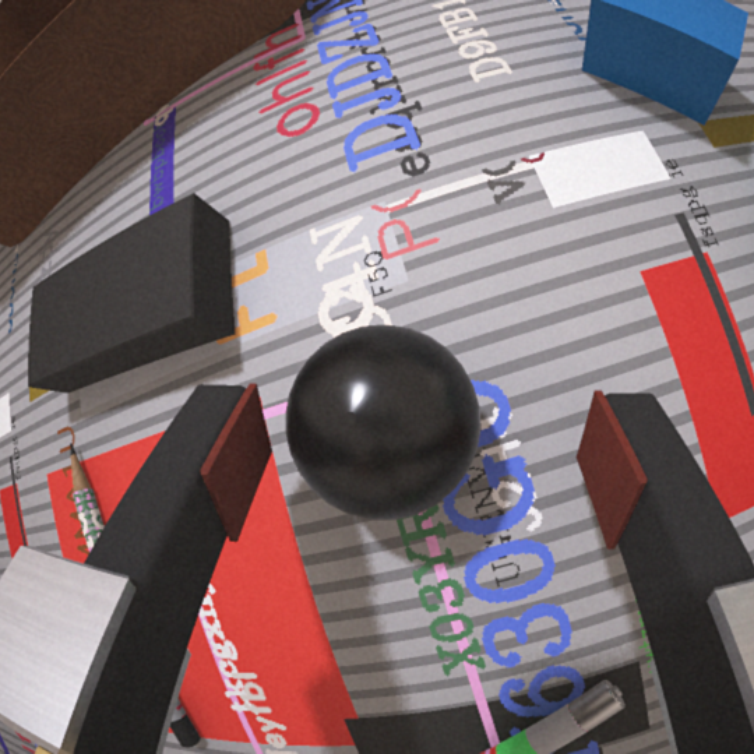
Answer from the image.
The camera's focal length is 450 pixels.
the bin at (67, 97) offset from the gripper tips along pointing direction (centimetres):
9.0
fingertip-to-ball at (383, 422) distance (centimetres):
1.9
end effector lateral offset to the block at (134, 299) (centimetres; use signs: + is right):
-8.9
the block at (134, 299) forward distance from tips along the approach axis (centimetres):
3.5
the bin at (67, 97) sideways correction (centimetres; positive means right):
-15.4
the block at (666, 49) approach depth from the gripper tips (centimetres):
5.9
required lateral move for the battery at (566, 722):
right
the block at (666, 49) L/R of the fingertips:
right
